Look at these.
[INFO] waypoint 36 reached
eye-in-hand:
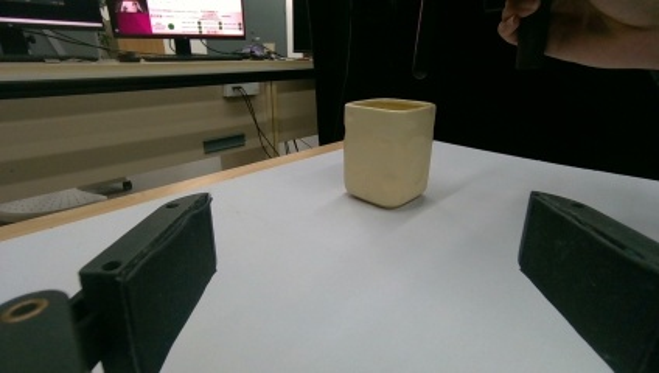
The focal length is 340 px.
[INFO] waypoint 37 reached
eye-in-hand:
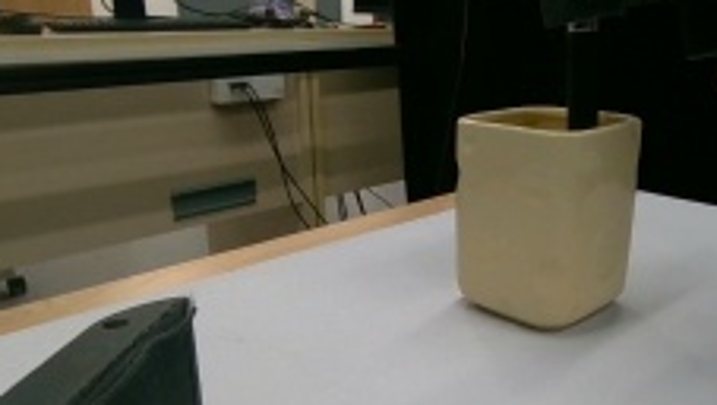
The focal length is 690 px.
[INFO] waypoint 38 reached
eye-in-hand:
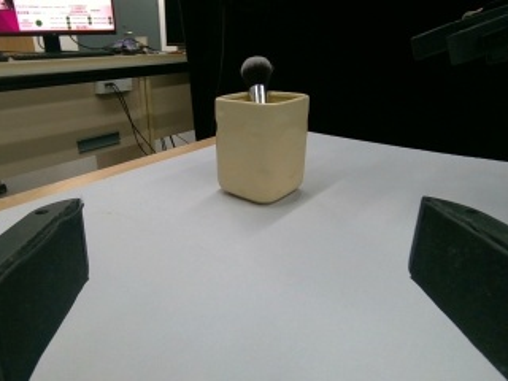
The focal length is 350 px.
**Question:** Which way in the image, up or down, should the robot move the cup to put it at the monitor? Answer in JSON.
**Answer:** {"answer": "up"}

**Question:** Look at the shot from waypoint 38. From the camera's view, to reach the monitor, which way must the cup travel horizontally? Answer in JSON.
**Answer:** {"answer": "left"}

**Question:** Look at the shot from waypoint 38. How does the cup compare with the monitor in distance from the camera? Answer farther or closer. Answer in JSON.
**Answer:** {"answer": "closer"}

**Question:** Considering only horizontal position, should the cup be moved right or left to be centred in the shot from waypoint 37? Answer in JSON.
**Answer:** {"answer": "left"}

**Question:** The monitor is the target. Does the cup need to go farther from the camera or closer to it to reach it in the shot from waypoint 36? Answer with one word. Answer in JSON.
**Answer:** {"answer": "farther"}

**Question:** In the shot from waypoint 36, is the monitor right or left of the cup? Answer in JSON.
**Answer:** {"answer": "left"}

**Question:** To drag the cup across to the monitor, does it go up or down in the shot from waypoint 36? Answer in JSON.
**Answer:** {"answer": "up"}

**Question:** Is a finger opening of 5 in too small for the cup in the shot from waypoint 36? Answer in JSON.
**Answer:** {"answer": false}

